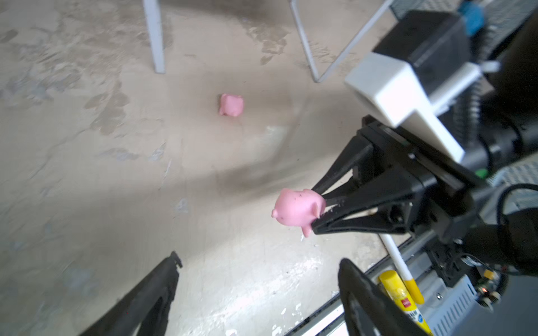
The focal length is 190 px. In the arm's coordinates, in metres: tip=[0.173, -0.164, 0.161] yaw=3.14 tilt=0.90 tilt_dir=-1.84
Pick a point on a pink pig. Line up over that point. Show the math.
Pink pig: pixel (299, 207)
Going straight down, the gripper lands at: (216, 256)
Error right in the picture ≈ 0.050 m
Error up in the picture ≈ 0.038 m
Picture right, in the arm's axes = (cos(yaw), sin(yaw)) = (cos(3.14), sin(3.14)) = (-1.000, 0.002)
Picture up, in the arm's axes = (-sin(yaw), cos(yaw)) = (-0.002, -1.000)
Move = error right × picture right + error up × picture up = 0.050 × (-1.000, 0.002) + 0.038 × (-0.002, -1.000) = (-0.050, -0.038) m
Goal = tip + move = (0.173, -0.164) + (-0.050, -0.038) = (0.123, -0.202) m
Distance to move = √((-0.050)² + (-0.038)²) = 0.063 m
Lined up already (within 0.02 m)? 0.063 ≥ 0.02, so no
